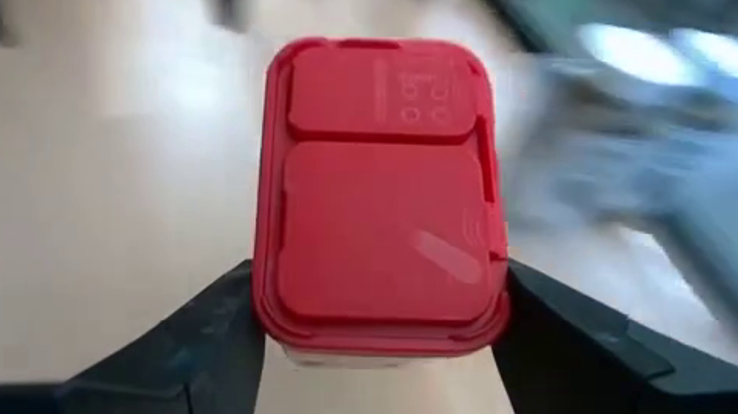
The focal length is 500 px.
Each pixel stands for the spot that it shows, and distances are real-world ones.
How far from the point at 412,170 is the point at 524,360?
38mm

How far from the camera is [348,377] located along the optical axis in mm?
217

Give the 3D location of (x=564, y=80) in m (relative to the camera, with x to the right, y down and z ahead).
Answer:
(0.094, -0.061, 0.252)

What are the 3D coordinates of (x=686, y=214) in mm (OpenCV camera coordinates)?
(195, 5, 328)

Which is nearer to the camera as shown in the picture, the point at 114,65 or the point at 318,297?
the point at 318,297

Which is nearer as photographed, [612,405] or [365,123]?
[612,405]

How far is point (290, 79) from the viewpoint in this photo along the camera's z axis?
9.6 cm

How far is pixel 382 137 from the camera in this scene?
0.093 metres

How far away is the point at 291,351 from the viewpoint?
89 mm

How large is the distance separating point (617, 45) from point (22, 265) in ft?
0.918

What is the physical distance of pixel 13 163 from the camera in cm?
23.1

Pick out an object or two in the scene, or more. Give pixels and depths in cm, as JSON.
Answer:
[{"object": "red-lidded boxy packet", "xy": [384, 188], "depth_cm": 9.0}, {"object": "red lid", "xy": [295, 330], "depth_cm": 8.3}]

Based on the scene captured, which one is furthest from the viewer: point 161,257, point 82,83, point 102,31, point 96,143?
point 102,31

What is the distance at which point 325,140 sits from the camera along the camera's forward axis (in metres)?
0.093

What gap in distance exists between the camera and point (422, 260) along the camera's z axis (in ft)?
0.282

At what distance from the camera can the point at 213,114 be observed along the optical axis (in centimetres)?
29.2

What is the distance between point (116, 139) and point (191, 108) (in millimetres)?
49

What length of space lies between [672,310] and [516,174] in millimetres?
119
